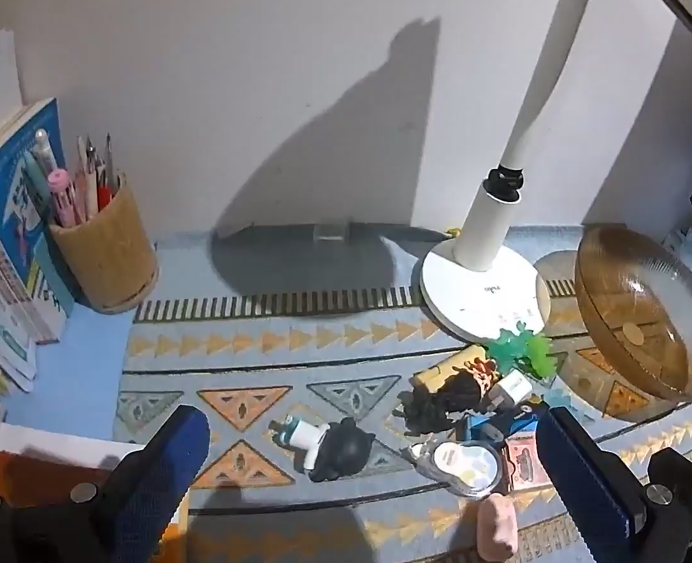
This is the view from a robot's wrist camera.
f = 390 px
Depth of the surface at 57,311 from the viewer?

32.6 centimeters

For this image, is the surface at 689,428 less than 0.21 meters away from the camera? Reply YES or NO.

NO

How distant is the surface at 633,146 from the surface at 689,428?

38.0 centimeters

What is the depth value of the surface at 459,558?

24.0 centimeters

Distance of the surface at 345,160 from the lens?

39.9 centimeters

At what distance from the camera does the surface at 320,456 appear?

28.0 centimeters

